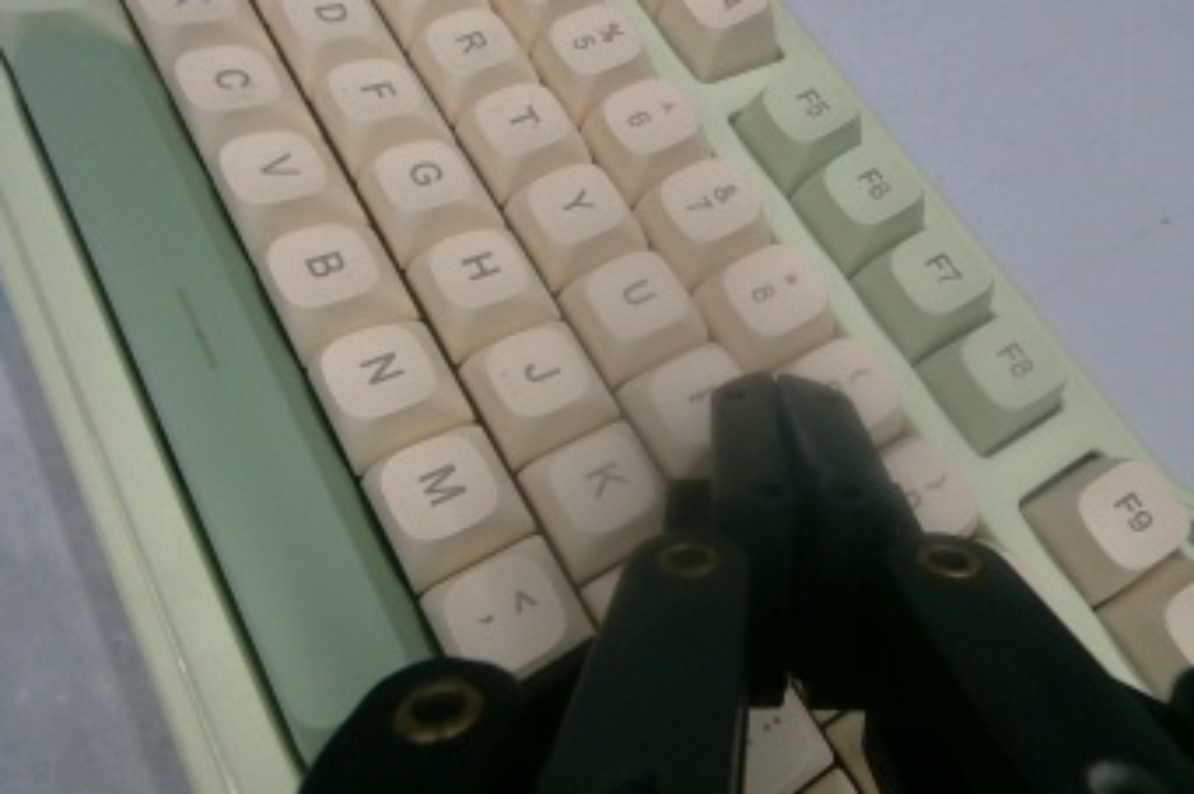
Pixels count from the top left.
In the real world, how wide is the key @ 442,494? -> about 17 millimetres
